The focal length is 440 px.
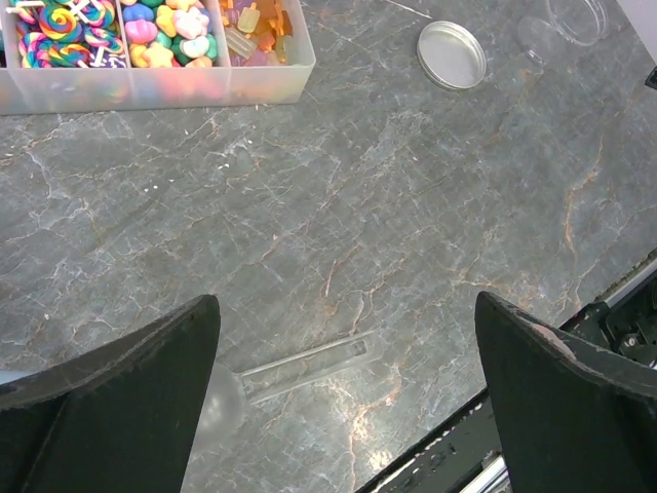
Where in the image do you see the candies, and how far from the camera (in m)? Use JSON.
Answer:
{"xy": [155, 21], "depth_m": 0.364}

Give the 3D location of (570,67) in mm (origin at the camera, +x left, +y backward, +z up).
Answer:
(-315, -559, 233)

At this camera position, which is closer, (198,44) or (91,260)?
(91,260)

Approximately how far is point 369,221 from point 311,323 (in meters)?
0.109

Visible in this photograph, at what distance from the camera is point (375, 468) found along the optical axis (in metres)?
0.357

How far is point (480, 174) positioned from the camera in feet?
1.534

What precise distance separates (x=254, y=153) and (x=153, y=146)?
82mm

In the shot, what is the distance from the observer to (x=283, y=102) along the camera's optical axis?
41.2 centimetres

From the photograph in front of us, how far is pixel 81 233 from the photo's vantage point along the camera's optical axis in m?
0.338

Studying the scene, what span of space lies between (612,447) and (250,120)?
382 millimetres

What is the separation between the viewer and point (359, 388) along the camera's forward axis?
37.0 cm

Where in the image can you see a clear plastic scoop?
[304,366]

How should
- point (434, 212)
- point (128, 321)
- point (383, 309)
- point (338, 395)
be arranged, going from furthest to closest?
1. point (434, 212)
2. point (383, 309)
3. point (338, 395)
4. point (128, 321)

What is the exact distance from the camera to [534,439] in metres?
0.099

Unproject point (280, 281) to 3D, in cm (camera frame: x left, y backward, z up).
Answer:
(3.9, -37.4, -3.0)

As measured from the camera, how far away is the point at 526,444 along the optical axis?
0.104 metres

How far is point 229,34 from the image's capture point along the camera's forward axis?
0.385 m

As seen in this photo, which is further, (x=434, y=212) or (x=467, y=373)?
(x=434, y=212)

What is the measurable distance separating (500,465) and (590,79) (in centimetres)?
49.3
